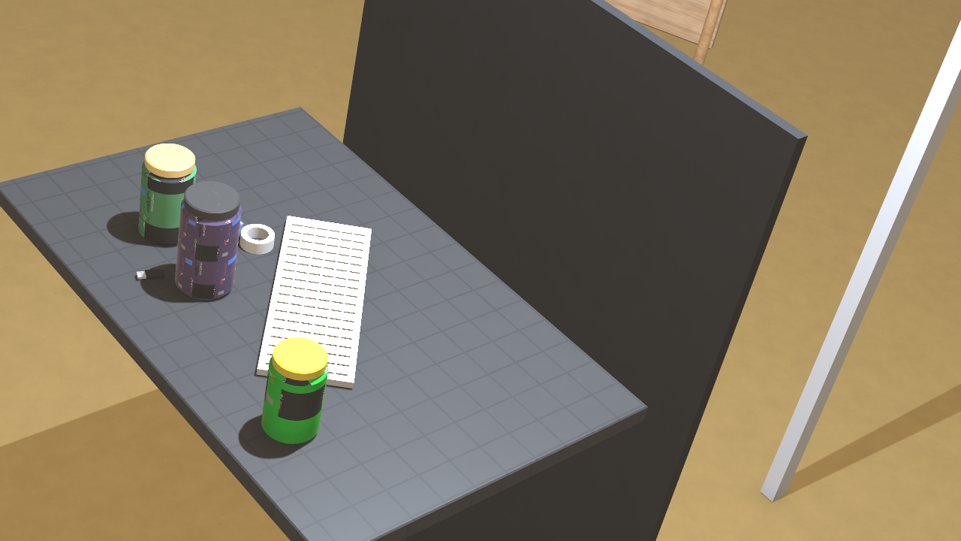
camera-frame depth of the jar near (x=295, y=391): Roughly 1.80 m from the viewpoint.
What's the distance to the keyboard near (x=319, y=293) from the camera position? Maybe 2.09 m.
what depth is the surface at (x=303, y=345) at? Depth: 1.83 m.
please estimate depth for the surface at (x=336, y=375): It's roughly 1.96 m from the lens.
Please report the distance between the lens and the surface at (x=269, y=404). It's 1.83 m away.
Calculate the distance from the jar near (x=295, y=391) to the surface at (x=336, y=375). I'd say 0.16 m.
